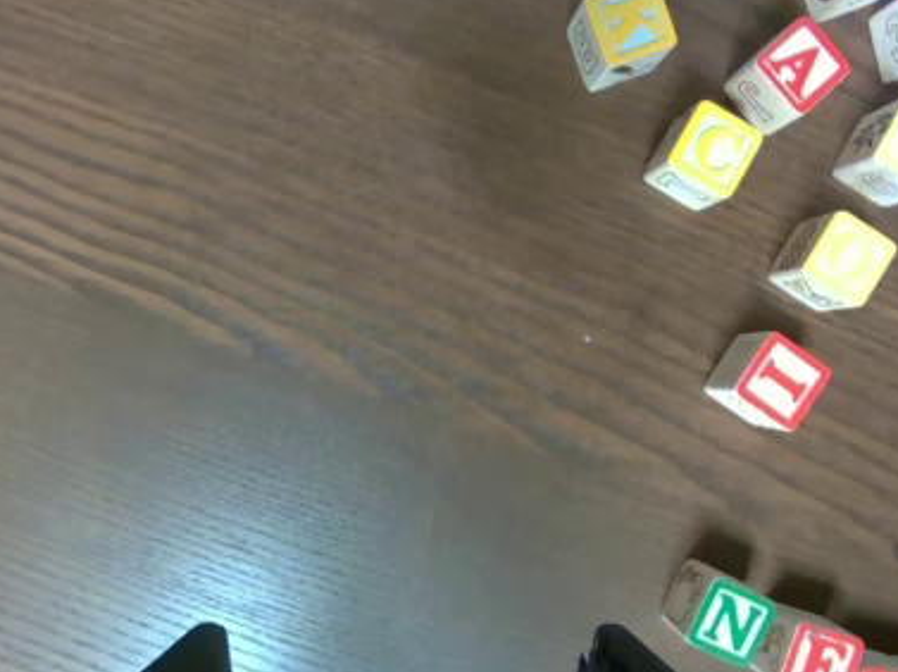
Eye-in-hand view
The yellow cube near (837, 253) — how wide is it in reality (millimeters)? Roughly is fine. Write numbers in words.
Answer: thirty-eight millimetres
Depth reading at the yellow cube near (837, 253) (millimeters)? Roughly is fine. Write numbers in words.
Answer: three hundred nine millimetres
